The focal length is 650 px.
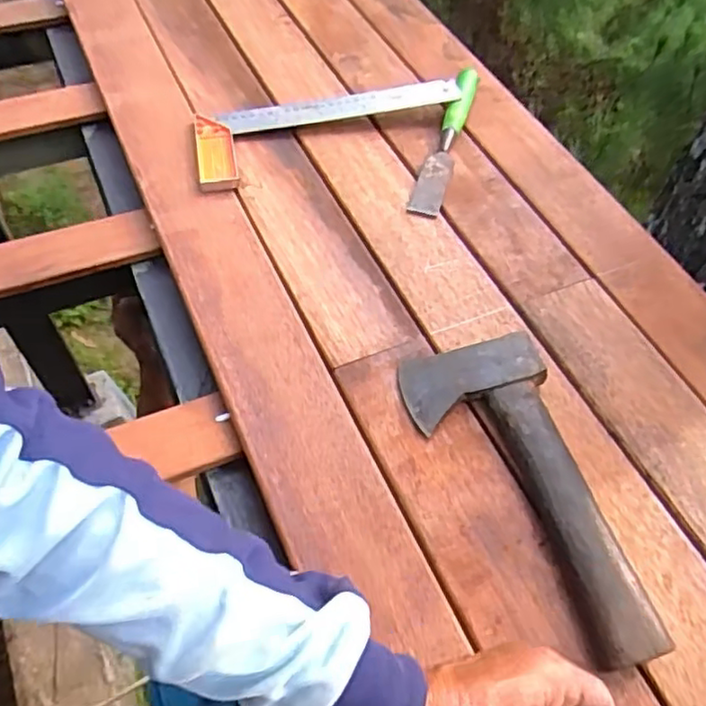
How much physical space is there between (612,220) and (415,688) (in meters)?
0.524

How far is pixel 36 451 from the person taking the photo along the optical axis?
0.821ft

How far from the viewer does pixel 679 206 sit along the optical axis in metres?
0.843

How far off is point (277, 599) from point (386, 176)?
51.6cm

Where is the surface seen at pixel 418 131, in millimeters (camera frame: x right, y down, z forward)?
(75, -250, 747)

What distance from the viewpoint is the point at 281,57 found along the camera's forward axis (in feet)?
2.797

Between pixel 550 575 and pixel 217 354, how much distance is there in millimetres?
314

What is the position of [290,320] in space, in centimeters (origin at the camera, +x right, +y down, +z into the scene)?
(-5.6, -2.9, 59.0)

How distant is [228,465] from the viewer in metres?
0.538

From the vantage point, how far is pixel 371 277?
61.6 centimetres

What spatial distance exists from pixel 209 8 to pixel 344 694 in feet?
2.955

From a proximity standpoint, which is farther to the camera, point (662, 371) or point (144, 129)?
point (144, 129)

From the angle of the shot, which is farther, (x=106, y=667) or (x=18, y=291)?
(x=106, y=667)

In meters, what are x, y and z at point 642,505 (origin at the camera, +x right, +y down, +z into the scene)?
(0.220, 0.116, 0.493)

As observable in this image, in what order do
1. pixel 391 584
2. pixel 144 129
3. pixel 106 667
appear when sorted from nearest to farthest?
pixel 391 584, pixel 144 129, pixel 106 667

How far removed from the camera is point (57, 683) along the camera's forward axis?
85.14 inches

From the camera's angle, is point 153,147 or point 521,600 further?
point 153,147

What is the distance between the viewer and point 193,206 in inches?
26.62

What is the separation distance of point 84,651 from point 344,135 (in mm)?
2135

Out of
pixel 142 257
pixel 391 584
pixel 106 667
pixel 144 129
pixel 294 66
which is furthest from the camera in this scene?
pixel 106 667

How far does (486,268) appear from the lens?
0.640 meters

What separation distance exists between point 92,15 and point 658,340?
0.794 meters

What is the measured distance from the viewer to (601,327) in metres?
0.595
